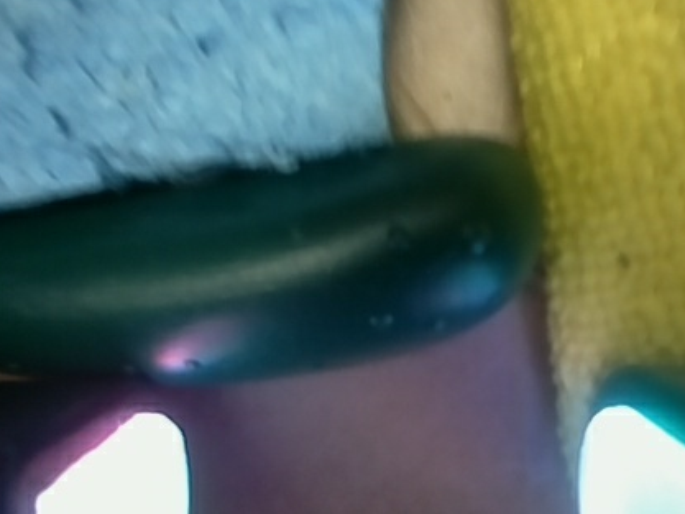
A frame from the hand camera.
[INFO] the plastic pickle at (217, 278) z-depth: 2.5 inches.
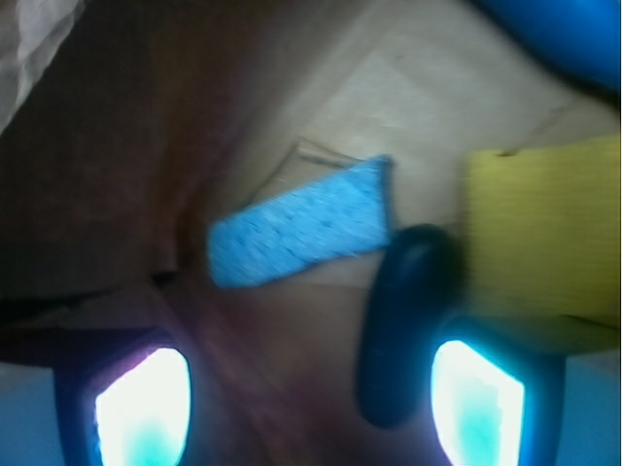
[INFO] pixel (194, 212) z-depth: 5.2 inches.
